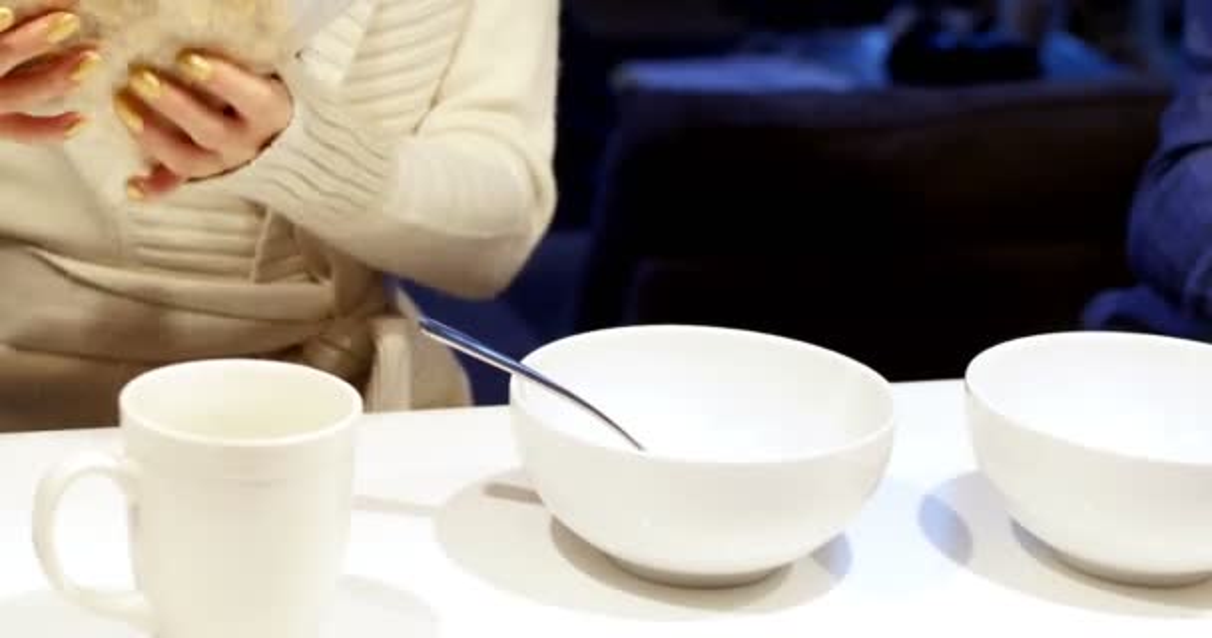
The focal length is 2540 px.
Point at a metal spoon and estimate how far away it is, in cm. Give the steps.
Location: (511, 367)
Opposite edges: (417, 319), (642, 445)
Span in pixels = sqrt((642 - 417)^2 + (445 - 319)^2) = 258 px
Real span: about 10.8 cm
Depth = focal length * real span / span in pixels = 2540 * 10.8 / 258 = 106.3 cm
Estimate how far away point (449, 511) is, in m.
1.063
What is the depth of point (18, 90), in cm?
102.8
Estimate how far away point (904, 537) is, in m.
1.059
